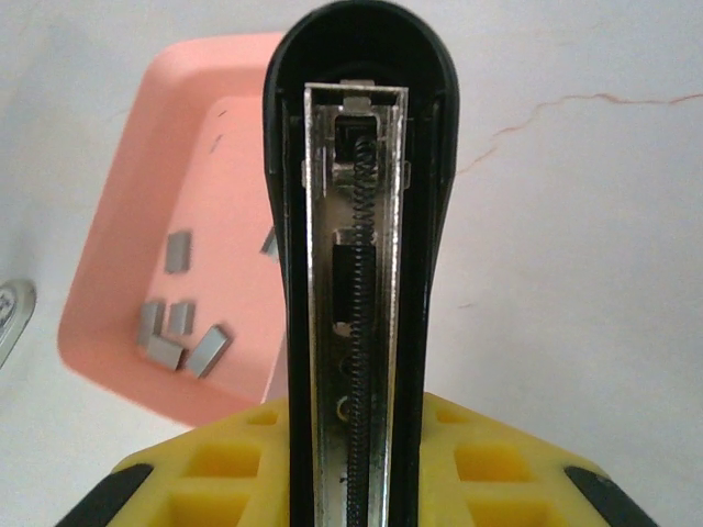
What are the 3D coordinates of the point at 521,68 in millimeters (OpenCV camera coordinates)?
(80, -91, 199)

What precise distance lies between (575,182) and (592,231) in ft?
0.07

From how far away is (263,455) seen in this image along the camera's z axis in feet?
0.22

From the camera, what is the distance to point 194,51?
232mm

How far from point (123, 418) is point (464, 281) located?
0.669 ft

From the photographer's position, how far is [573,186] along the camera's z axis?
17.9cm

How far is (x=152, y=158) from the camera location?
0.24 m

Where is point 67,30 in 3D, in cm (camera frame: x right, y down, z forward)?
(-23.8, -19.7, 36.0)

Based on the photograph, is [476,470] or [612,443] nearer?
[476,470]

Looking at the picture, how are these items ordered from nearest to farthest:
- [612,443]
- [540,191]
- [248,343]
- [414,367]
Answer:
[414,367] < [612,443] < [540,191] < [248,343]

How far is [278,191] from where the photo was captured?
0.06 meters

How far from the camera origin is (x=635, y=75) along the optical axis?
17.9 cm

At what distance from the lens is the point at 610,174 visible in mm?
174

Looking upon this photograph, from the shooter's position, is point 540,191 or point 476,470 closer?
point 476,470

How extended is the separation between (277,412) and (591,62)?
19.8cm

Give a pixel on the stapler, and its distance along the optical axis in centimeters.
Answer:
(357, 220), 6.0 centimeters

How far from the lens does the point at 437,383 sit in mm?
183
